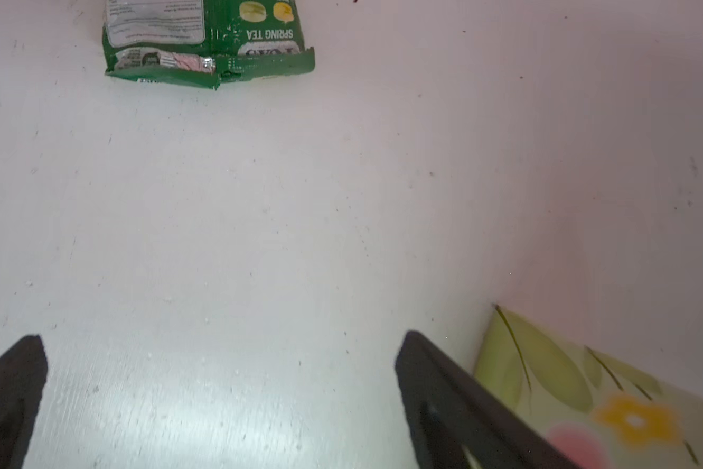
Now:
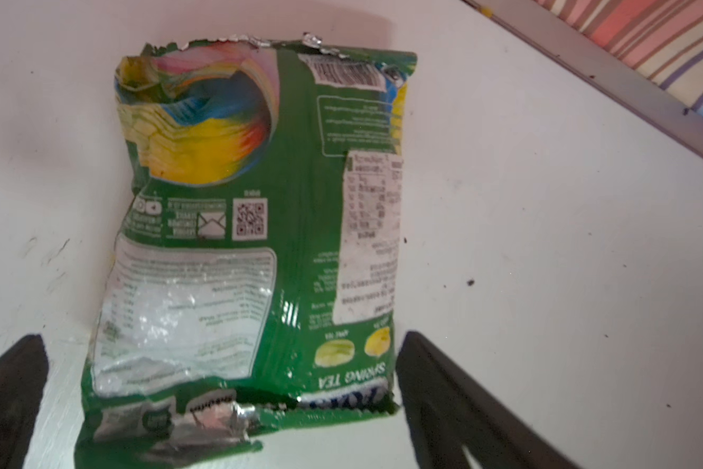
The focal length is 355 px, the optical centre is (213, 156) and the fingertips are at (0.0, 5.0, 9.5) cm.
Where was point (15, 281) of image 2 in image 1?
[53, 18]
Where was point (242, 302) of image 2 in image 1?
out of view
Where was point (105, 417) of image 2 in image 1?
[118, 58]
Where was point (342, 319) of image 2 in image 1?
out of view
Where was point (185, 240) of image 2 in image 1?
out of view
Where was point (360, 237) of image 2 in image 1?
out of view
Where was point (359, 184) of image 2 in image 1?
out of view
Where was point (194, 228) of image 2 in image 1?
out of view
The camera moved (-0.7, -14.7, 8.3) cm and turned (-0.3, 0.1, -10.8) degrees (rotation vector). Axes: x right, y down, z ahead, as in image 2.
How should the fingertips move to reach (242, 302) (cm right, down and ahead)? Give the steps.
In image 1: out of view, so can't triangulate
Depth ≈ 11.8 cm
Right of the camera ≈ 1.0 cm
Down from the camera ≈ 4.5 cm
From the fingertips = (right, down, depth) - fingertips = (1.0, 4.5, 11.8) - (0.0, 5.0, 9.5) = (1.0, -0.5, 2.3) cm
Between the fingers? no
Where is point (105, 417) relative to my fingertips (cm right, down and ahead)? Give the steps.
In image 1: (118, 58)
Lens distortion: small
Without the rotation = (118, 58) rotated by (0.3, -0.1, 10.8) degrees = (137, 40)
Disparity in y = 40 - 417 = -377 px
Pixels from centre = 40 - 156 = -116 px
Depth = (focal length * move down - pixels from centre * move ahead) / disparity = (355 * (-14.7) - (-116) * 8.3) / (-377) = (-5218.5 - (-962.8)) / (-377) = -4255.7 / (-377) = 11.3 cm
Right of the camera ≈ -3.5 cm
Down from the camera ≈ 7.8 cm
From the fingertips = (right, down, depth) - fingertips = (-3.5, 7.8, 11.3) - (0.0, 5.0, 9.5) = (-3.5, 2.8, 1.8) cm
Between the fingers? no
